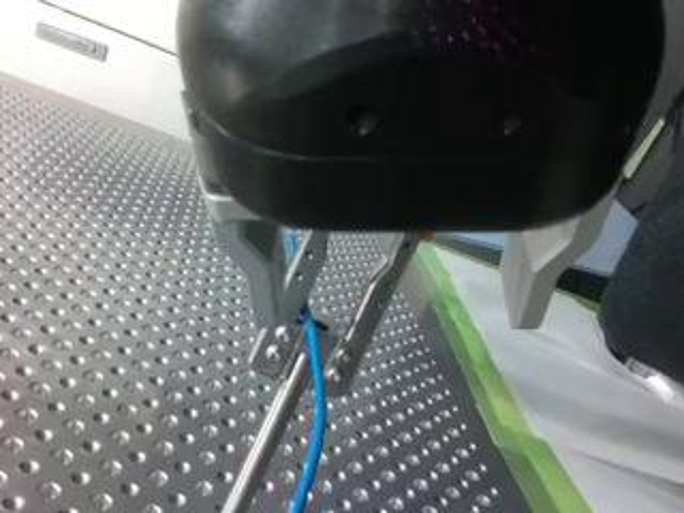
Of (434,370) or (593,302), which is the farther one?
(593,302)

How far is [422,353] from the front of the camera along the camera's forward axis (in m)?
0.508

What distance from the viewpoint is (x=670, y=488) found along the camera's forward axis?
47.8 centimetres

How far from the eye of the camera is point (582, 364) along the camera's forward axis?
673 millimetres

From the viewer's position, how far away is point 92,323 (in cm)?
37.0

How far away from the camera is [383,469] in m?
0.350

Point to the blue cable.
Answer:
[319,428]

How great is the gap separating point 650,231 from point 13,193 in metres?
0.715

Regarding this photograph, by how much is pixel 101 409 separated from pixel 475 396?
27.5 centimetres

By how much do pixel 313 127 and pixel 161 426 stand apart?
0.259 m

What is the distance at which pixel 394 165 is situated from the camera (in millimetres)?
88

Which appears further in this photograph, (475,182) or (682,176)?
(682,176)

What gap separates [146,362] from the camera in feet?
1.157

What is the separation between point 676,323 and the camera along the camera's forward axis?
30.54 inches

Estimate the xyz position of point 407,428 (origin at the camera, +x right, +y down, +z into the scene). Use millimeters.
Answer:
(40, 107, 399)

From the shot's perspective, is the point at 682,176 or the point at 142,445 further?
the point at 682,176

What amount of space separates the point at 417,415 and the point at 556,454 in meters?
0.110

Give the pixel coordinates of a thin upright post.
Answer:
(263, 449)

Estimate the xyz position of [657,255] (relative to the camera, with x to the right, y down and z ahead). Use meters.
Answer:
(0.390, -0.001, 0.802)
